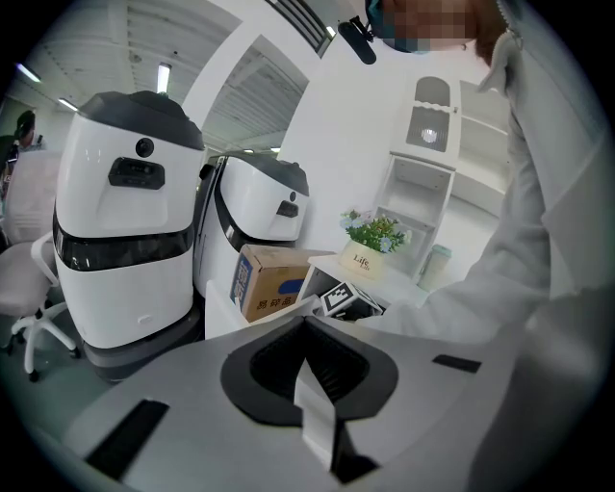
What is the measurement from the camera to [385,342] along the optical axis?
0.060 metres

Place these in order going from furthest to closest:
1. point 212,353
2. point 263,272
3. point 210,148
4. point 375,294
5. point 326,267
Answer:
point 210,148
point 263,272
point 326,267
point 375,294
point 212,353

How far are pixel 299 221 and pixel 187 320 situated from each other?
32.48 inches

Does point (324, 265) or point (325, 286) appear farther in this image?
point (325, 286)

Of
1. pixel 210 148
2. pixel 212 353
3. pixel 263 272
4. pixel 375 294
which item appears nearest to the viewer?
pixel 212 353

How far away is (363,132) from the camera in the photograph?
0.828m

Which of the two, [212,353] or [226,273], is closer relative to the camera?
[212,353]

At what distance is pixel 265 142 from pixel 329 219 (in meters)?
3.787

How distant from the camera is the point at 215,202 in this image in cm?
62.3

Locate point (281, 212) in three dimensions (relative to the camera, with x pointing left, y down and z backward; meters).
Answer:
(0.130, -0.170, -0.711)

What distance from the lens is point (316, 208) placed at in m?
1.060

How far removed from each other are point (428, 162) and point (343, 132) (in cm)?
72.3

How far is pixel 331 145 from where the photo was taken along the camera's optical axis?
0.977 metres

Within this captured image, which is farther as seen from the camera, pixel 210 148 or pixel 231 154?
pixel 210 148

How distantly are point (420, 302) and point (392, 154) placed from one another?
0.616m

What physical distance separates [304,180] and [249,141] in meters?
4.259

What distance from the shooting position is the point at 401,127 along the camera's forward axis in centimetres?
49.7

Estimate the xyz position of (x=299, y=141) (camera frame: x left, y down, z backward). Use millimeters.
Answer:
(68, -966, -1166)

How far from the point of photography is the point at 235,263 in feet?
2.002

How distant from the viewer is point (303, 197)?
0.825m

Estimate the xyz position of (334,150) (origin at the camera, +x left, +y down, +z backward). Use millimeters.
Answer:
(-203, -714, -966)

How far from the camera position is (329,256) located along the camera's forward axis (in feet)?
1.447

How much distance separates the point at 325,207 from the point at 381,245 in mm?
743
